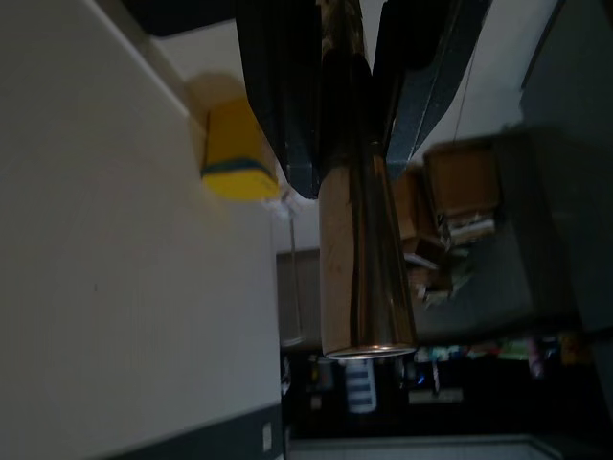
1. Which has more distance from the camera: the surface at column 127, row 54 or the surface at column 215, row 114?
The surface at column 215, row 114.
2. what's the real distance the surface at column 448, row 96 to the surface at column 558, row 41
104.3 centimetres.
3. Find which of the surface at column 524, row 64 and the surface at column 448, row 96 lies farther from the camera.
The surface at column 524, row 64.
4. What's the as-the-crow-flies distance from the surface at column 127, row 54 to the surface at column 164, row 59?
11.5 centimetres.
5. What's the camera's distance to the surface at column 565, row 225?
92.7 centimetres.
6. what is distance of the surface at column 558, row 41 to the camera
85.6 centimetres.
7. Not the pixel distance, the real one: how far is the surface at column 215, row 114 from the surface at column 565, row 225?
97.5 centimetres.
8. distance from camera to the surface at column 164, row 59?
92.1 centimetres.
